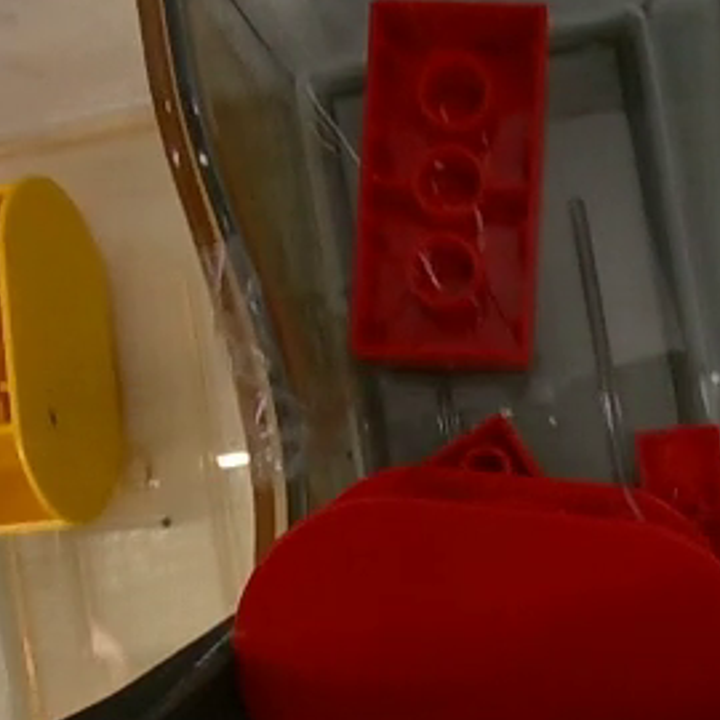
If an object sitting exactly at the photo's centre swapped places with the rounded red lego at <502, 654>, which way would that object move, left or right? Right
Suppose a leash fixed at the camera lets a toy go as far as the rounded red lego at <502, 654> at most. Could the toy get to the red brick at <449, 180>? No
